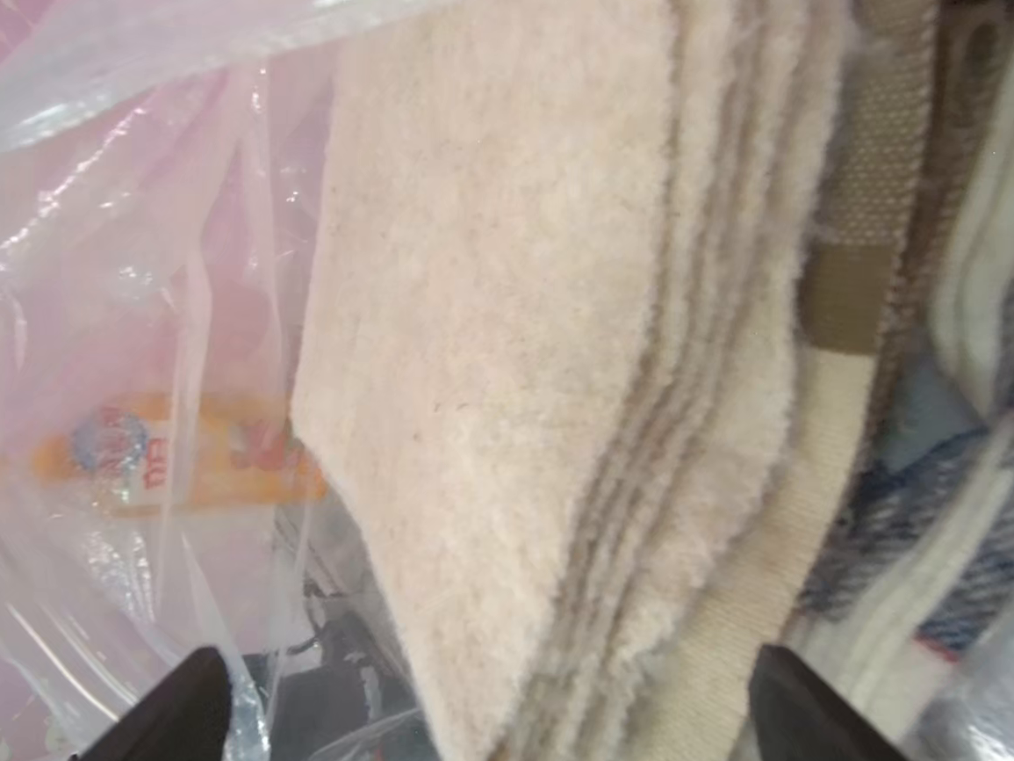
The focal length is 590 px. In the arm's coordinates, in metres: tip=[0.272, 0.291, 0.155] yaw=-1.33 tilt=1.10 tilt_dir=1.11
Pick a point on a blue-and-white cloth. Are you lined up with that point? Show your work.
Blue-and-white cloth: pixel (1010, 468)
Where the gripper would land if it went straight down: (789, 604)
Gap right in the image ≈ 0.032 m
Gap up in the image ≈ 0.030 m
Image right, in the arm's axes = (cos(yaw), sin(yaw)) = (cos(-1.33), sin(-1.33)) = (0.238, -0.971)
Image up, in the arm's axes = (-sin(yaw), cos(yaw)) = (0.971, 0.238)
Move = gap right × image right + gap up × image up = 0.032 × (0.238, -0.971) + 0.030 × (0.971, 0.238) = (0.037, -0.024) m
Target = tip + move = (0.272, 0.291) + (0.037, -0.024) = (0.309, 0.267) m
Length of the move = √(0.037² + (-0.024)²) = 0.044 m
Lined up (within 0.02 m)? 0.044 ≥ 0.02, so no
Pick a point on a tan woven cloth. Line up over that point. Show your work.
Tan woven cloth: pixel (888, 132)
Where the gripper would land if it went straight down: (789, 604)
Gap right in the image ≈ 0.035 m
Gap up in the image ≈ 0.095 m
Image right, in the arm's axes = (cos(yaw), sin(yaw)) = (cos(-1.33), sin(-1.33)) = (0.238, -0.971)
Image up, in the arm's axes = (-sin(yaw), cos(yaw)) = (0.971, 0.238)
Move = gap right × image right + gap up × image up = 0.035 × (0.238, -0.971) + 0.095 × (0.971, 0.238) = (0.101, -0.011) m
Target = tip + move = (0.272, 0.291) + (0.101, -0.011) = (0.373, 0.280) m
Length of the move = √(0.101² + (-0.011)²) = 0.102 m
Lined up before moving (within 0.02 m)? 0.102 ≥ 0.02, so no
